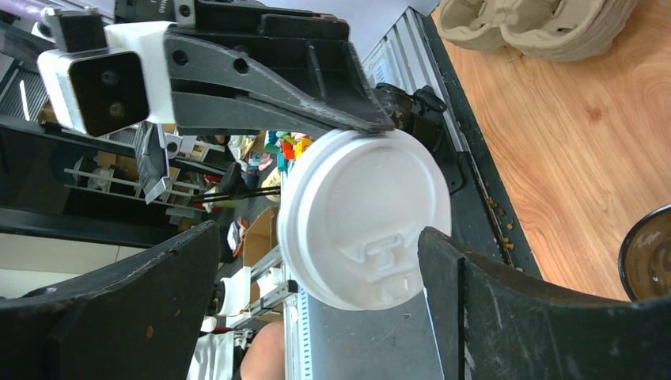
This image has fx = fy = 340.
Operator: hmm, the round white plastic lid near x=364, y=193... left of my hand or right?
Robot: My answer: right.
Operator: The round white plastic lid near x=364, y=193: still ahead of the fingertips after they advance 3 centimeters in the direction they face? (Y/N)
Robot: N
